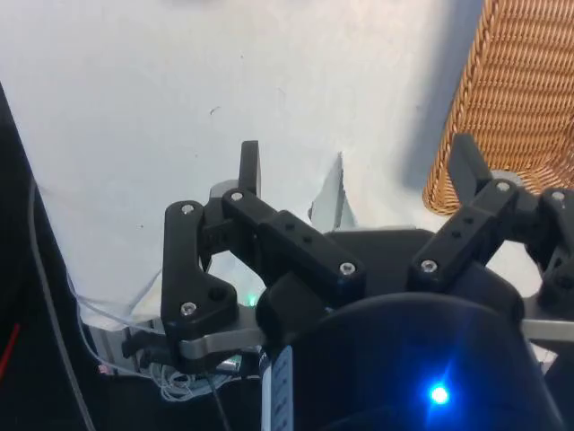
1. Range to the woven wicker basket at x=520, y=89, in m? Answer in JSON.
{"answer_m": 0.580}
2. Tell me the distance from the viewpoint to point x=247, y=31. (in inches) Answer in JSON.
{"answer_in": 21.6}
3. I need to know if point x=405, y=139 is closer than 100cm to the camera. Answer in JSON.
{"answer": true}
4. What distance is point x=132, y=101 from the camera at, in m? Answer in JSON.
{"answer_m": 0.604}
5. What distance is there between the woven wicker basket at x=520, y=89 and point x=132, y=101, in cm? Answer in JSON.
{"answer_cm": 41.7}
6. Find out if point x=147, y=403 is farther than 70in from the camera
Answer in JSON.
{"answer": false}
